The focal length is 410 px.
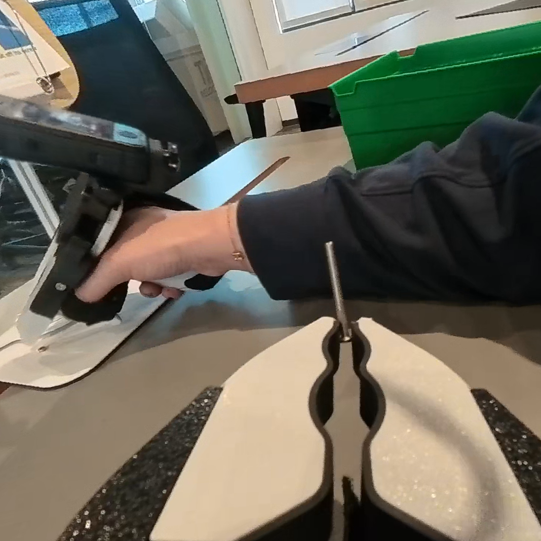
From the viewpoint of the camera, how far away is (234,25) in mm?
4197

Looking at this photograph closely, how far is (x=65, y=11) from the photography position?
1269 millimetres

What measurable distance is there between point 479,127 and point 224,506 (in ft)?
0.815

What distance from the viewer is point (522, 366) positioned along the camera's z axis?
0.637ft

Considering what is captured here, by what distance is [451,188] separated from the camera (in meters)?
0.232

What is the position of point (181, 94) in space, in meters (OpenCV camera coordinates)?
(-0.238, -0.492, 1.413)

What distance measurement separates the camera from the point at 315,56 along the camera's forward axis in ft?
3.231

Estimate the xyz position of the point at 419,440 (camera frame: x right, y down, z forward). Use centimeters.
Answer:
(3.0, 3.4, 7.2)

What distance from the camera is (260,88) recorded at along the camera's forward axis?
857mm

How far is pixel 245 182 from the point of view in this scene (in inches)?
26.01

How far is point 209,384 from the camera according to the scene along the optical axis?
0.266 m

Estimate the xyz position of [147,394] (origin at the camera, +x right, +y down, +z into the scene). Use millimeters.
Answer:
(-79, 86, 280)

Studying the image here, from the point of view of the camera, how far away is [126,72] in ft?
4.349
